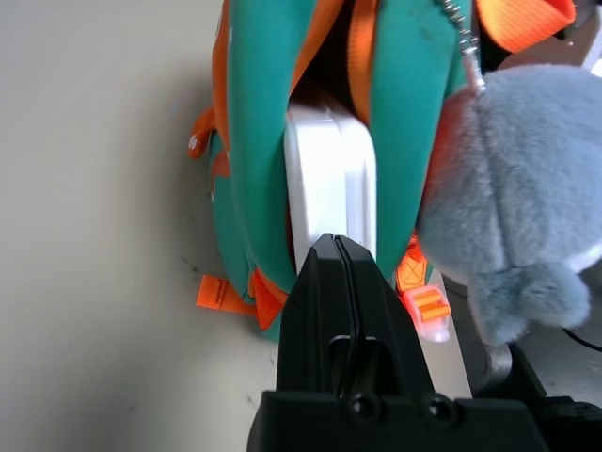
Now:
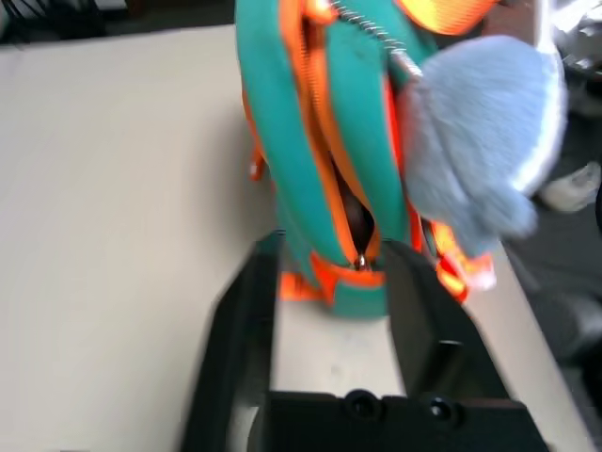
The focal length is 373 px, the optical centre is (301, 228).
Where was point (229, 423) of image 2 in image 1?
on the gripper
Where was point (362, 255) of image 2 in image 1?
hidden
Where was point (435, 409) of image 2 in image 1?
on the gripper
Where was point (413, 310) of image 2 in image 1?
on the gripper
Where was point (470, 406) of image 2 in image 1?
on the gripper
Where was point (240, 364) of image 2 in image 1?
on the gripper
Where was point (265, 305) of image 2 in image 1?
on the gripper
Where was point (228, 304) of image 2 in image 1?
on the gripper
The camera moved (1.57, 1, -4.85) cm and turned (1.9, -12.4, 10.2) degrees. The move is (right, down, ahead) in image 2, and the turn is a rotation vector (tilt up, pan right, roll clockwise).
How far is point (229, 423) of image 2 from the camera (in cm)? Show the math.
In image 1: it moves with the camera, so can't triangulate
Depth ≈ 6.3 cm
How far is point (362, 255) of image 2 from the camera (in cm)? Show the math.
In image 1: hidden, so can't triangulate
Depth ≈ 21.6 cm
